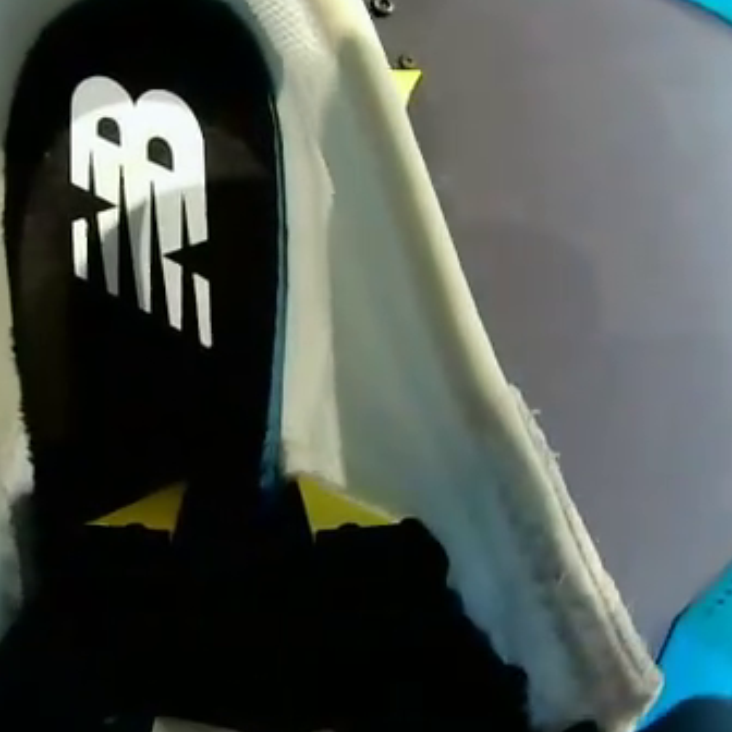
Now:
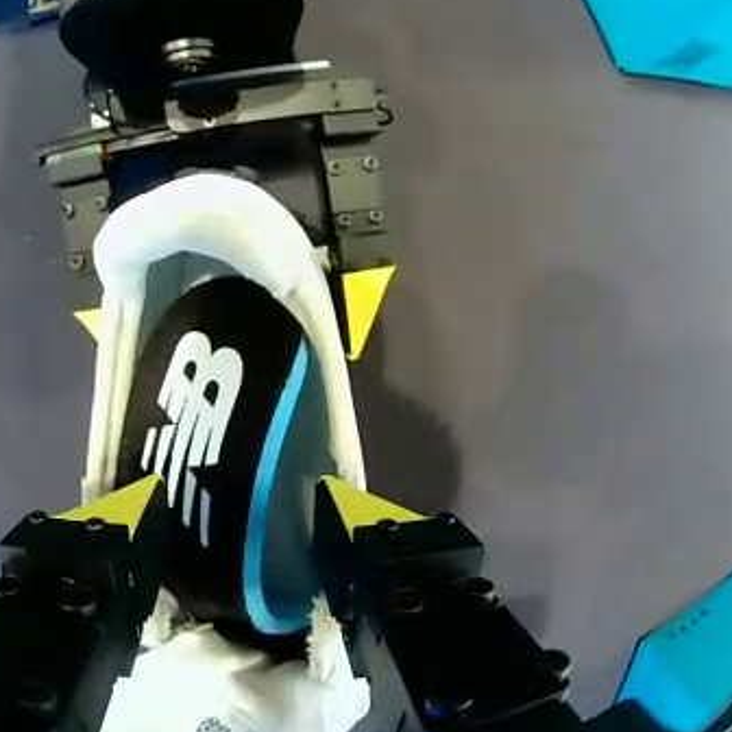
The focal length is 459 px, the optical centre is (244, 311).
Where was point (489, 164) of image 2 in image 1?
[505, 25]
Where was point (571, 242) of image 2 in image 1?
[607, 130]
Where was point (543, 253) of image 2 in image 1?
[580, 136]
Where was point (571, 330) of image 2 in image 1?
[620, 236]
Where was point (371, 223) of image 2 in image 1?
[386, 19]
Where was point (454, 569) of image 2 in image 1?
on the gripper
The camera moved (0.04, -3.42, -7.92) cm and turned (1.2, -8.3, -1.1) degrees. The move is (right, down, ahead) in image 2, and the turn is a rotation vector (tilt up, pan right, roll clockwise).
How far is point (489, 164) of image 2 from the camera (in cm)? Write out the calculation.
Match in image 1: (505, 25)
Lens distortion: too large to triangulate
Estimated depth: about 19.7 cm
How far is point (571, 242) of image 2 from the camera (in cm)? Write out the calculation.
Match in image 1: (607, 130)
Lens distortion: too large to triangulate
Estimated depth: about 19.2 cm
